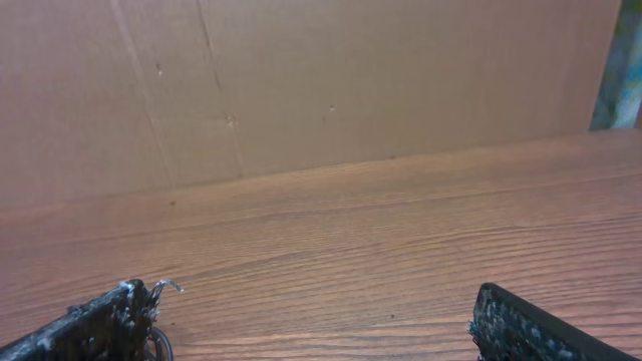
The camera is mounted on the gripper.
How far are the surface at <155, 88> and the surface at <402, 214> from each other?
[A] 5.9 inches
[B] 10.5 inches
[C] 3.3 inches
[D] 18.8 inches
[D]

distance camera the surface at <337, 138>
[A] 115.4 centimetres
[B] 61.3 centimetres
[B]

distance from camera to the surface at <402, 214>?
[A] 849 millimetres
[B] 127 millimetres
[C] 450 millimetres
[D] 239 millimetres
[C]

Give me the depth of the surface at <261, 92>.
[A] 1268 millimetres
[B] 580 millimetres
[B]

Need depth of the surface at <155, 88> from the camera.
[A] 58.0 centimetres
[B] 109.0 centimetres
[A]

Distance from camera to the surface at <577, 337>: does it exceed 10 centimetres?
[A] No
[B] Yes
[A]

